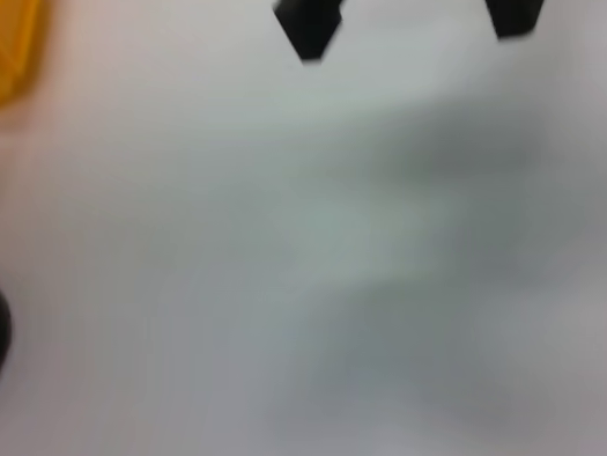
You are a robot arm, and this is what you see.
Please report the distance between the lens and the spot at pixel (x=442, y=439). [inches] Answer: 10.7 in
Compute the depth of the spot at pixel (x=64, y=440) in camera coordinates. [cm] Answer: 28.8 cm
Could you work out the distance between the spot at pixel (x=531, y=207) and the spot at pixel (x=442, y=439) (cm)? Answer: 11.0 cm
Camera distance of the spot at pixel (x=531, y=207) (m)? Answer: 0.316 m
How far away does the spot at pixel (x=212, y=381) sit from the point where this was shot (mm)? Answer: 293 mm
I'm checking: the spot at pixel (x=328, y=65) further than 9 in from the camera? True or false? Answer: true
